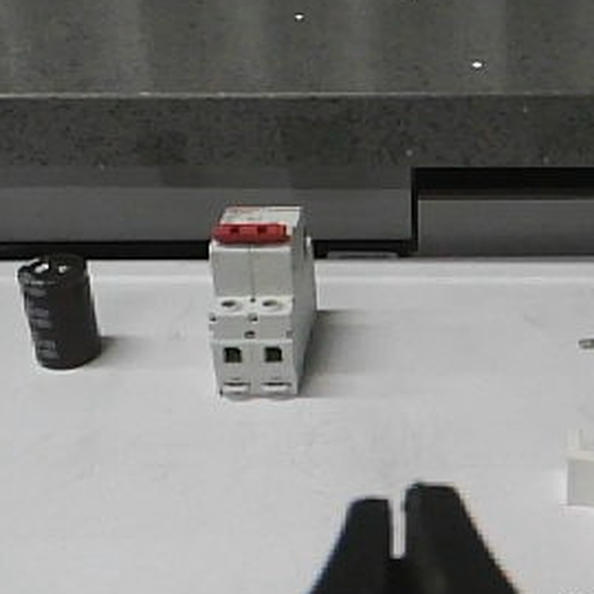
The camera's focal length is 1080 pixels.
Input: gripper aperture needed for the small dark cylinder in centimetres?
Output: Roughly 2.8 centimeters
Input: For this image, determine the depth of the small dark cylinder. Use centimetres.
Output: Roughly 48.3 centimeters
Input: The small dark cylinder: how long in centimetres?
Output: Roughly 5.2 centimeters
